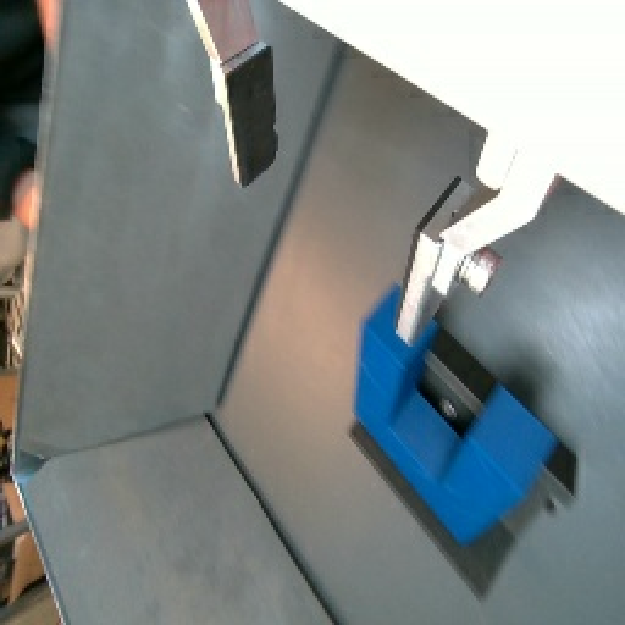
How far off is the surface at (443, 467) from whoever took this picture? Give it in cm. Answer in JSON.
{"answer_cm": 24.2}
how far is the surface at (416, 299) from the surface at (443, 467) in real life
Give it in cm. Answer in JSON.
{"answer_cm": 14.9}
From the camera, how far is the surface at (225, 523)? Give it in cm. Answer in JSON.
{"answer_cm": 40.0}
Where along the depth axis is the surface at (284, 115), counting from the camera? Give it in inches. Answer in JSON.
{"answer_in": 12.8}
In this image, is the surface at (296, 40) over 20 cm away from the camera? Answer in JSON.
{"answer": true}
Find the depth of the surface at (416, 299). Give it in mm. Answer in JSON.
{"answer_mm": 126}
